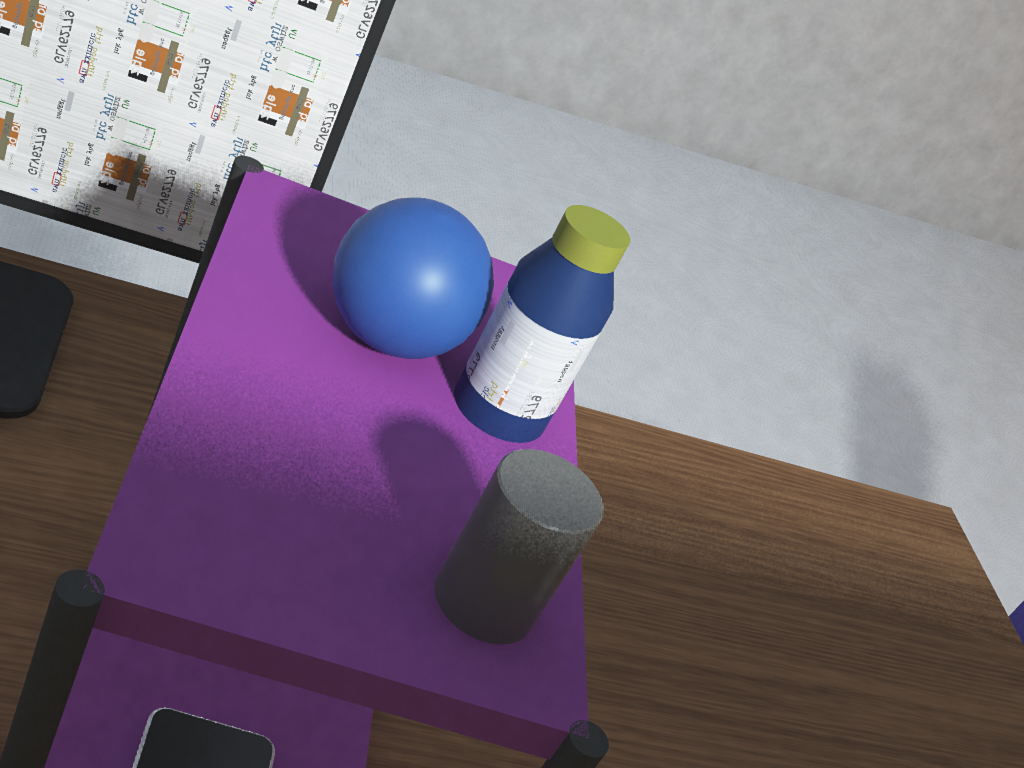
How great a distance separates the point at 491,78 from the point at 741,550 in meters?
2.400

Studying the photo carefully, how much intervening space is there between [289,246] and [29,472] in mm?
353

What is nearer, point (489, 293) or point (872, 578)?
point (489, 293)

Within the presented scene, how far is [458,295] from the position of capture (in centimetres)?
54.6

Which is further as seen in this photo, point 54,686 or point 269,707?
point 269,707

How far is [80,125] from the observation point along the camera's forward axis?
0.847m

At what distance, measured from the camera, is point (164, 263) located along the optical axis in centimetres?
219.3

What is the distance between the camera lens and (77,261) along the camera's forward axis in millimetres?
2100

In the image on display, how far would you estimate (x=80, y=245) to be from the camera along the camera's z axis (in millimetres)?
2135

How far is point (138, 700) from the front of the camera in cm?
74.6

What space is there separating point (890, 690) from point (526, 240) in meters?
1.838

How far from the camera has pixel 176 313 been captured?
106.2 cm

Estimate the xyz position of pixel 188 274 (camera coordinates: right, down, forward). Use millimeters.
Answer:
(-553, -187, 2197)

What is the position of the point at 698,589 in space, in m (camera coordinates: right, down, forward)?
(0.155, 0.171, 1.067)

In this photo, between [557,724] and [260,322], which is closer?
[557,724]

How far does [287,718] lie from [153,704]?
8.1cm

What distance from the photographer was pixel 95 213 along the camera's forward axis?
88.8cm
